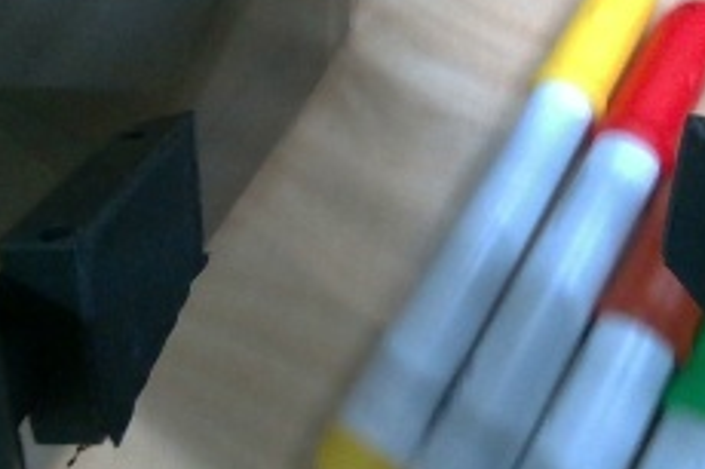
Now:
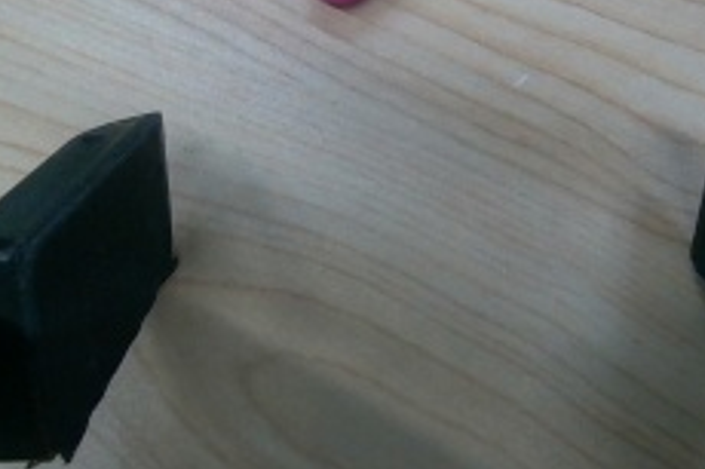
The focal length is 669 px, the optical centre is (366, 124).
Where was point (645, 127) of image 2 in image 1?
out of view
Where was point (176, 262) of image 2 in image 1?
on the gripper
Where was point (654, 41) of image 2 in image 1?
out of view
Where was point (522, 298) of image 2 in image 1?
out of view
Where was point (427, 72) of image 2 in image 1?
out of view
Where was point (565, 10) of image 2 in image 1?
out of view
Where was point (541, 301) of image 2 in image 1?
out of view
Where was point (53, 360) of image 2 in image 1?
on the gripper
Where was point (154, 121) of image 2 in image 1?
on the gripper
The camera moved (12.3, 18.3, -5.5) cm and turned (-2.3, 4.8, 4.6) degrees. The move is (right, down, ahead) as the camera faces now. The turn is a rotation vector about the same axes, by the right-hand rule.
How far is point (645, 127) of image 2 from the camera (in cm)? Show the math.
Same point in image 1: out of view, so can't triangulate
Estimated depth: about 11.2 cm
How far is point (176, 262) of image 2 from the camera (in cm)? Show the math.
Same point in image 1: it moves with the camera, so can't triangulate
Estimated depth: about 10.3 cm
